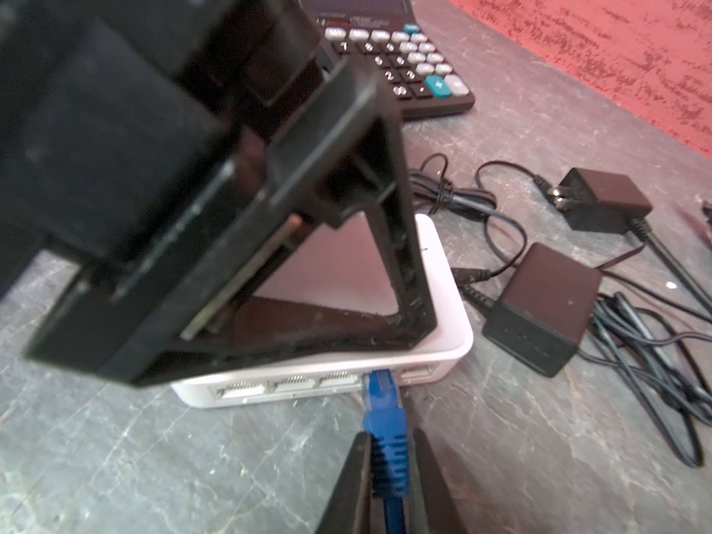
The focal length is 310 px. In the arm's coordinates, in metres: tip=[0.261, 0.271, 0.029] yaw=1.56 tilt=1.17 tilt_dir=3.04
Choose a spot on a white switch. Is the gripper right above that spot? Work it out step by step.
White switch: at (446, 343)
Spot straight below the gripper: (382, 446)
Offset right in the picture ≈ 0.023 m
Offset up in the picture ≈ 0.030 m
Picture right, in the arm's axes = (cos(yaw), sin(yaw)) = (cos(1.56), sin(1.56)) = (0.011, 1.000)
Picture up, in the arm's axes = (-sin(yaw), cos(yaw)) = (-1.000, 0.011)
Move = offset right × picture right + offset up × picture up = 0.023 × (0.011, 1.000) + 0.030 × (-1.000, 0.011) = (-0.030, 0.023) m
New position = tip + move = (0.261, 0.271) + (-0.030, 0.023) = (0.231, 0.294) m
Distance to move = √((-0.030)² + 0.023²) = 0.038 m
Lined up (within 0.02 m)? 0.038 ≥ 0.02, so no
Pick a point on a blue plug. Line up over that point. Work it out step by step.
Blue plug: at (381, 401)
Spot straight below the gripper: (382, 446)
Offset right in the picture ≈ 0.000 m
Offset up in the picture ≈ 0.012 m
Picture right, in the arm's axes = (cos(yaw), sin(yaw)) = (cos(1.56), sin(1.56)) = (0.011, 1.000)
Picture up, in the arm's axes = (-sin(yaw), cos(yaw)) = (-1.000, 0.011)
Move = offset right × picture right + offset up × picture up = 0.000 × (0.011, 1.000) + 0.012 × (-1.000, 0.011) = (-0.012, 0.000) m
New position = tip + move = (0.261, 0.271) + (-0.012, 0.000) = (0.249, 0.271) m
Distance to move = √((-0.012)² + 0.000²) = 0.012 m
Lined up already (within 0.02 m)? 0.012 < 0.02, so yes
